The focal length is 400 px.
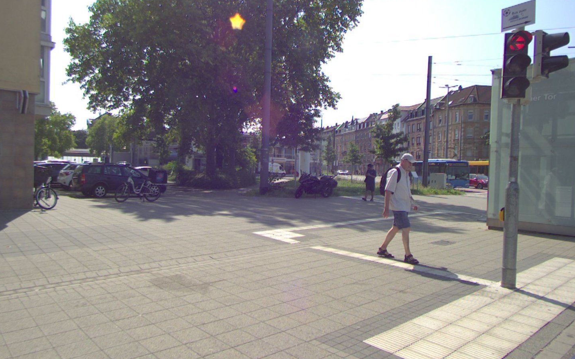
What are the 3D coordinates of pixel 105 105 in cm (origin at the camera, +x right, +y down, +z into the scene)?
(-1505, -590, 3149)

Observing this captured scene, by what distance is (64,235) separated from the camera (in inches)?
300

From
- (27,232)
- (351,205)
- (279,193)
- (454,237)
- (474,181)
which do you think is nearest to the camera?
(27,232)

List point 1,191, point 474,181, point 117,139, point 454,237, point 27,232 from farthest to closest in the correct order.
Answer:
point 474,181 → point 117,139 → point 1,191 → point 454,237 → point 27,232

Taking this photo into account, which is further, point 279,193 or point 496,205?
point 279,193

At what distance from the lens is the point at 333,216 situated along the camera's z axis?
1223 centimetres

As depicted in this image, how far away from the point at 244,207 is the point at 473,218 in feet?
24.2

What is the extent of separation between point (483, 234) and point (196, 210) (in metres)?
7.73

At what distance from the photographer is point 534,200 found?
1082 centimetres

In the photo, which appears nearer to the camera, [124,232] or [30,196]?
[124,232]

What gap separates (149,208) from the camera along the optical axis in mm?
11910

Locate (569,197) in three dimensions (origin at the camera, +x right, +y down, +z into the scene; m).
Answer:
(6.76, 0.42, 10.36)

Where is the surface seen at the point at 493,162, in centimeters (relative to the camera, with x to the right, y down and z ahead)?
(549, -44, 1128)

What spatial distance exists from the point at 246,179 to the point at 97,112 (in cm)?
1232

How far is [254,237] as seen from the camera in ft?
27.7

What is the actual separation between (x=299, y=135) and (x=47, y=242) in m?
15.6

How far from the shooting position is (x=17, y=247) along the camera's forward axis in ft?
21.2

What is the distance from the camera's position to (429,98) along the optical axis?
1258 inches

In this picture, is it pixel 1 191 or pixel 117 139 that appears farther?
pixel 117 139

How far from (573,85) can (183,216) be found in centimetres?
1018

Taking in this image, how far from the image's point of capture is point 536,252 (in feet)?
25.8

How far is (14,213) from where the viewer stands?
9.78 metres

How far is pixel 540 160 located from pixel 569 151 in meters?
0.61
